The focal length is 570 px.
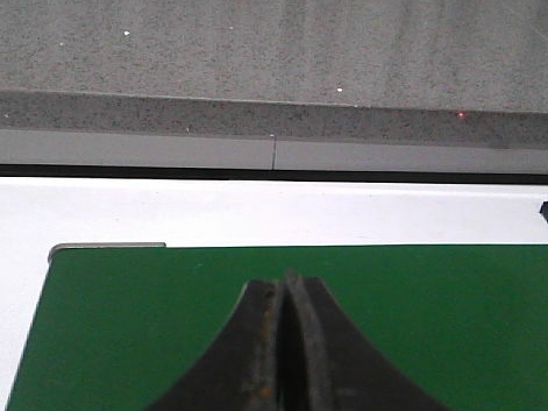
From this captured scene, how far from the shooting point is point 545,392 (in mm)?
344

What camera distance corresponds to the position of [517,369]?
0.357m

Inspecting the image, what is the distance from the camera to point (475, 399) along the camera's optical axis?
33.7 cm

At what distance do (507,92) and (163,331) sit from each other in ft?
1.499

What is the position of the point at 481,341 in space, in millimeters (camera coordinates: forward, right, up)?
(371, 133, -87)

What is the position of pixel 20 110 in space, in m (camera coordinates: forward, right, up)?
(0.540, -0.238, 0.090)

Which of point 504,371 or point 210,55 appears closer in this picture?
point 504,371

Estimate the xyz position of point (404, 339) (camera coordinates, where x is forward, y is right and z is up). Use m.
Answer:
(0.368, 0.083, -0.085)

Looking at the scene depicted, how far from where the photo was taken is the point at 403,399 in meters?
0.070

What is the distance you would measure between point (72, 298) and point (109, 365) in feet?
0.198

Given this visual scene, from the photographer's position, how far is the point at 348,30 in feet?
2.397

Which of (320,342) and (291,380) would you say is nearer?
(320,342)

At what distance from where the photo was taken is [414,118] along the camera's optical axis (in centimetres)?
57.7

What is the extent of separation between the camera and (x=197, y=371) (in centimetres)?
8.0

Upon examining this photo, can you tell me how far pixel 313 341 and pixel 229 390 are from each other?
1.9cm

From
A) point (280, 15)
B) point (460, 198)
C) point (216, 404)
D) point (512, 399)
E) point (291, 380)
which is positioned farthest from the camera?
point (280, 15)

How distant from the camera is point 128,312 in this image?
36.9 centimetres

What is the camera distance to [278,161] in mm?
612

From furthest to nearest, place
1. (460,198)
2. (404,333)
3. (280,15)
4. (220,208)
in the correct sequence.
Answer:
(280,15)
(460,198)
(220,208)
(404,333)

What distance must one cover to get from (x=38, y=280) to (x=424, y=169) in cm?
40.6

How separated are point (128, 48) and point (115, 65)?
0.050 meters

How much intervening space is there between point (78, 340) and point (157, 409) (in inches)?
12.01
